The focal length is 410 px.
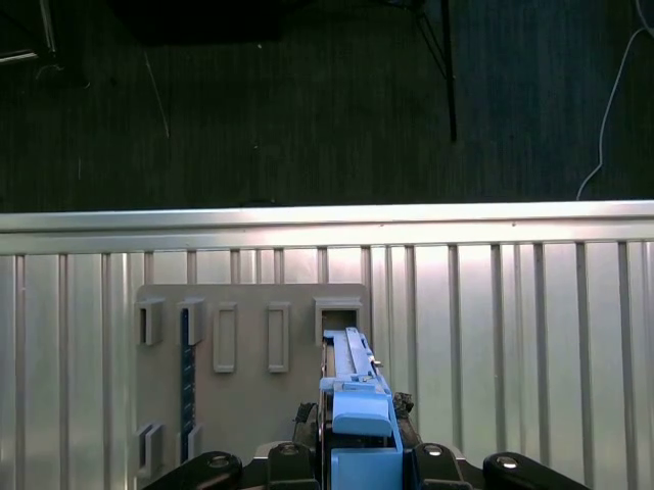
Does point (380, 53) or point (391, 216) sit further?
point (380, 53)

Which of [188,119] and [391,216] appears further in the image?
[188,119]

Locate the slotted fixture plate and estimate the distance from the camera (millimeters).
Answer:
(244, 407), 355 millimeters

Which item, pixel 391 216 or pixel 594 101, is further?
pixel 594 101

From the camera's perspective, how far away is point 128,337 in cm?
36.3

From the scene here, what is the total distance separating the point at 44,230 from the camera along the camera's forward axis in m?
0.367

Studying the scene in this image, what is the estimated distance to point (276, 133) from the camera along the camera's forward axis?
119.2 cm

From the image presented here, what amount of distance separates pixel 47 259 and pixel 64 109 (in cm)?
106.6

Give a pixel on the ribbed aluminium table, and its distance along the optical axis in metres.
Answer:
(512, 338), 0.367 metres

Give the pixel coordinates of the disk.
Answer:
(359,399)

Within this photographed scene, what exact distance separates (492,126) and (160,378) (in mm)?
1177

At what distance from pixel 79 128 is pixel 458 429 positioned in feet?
4.258

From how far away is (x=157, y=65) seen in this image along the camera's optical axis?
1.194 meters

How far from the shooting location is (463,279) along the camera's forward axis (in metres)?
0.369

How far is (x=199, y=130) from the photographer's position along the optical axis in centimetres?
118.9

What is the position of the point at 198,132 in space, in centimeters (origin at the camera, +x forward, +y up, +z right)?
(118.8, 34.7, -37.9)

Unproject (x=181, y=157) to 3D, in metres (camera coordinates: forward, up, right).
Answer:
(1.185, 0.271, -0.429)

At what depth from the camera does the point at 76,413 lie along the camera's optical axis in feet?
1.186

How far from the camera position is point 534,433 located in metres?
0.364

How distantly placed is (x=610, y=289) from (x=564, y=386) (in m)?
0.099
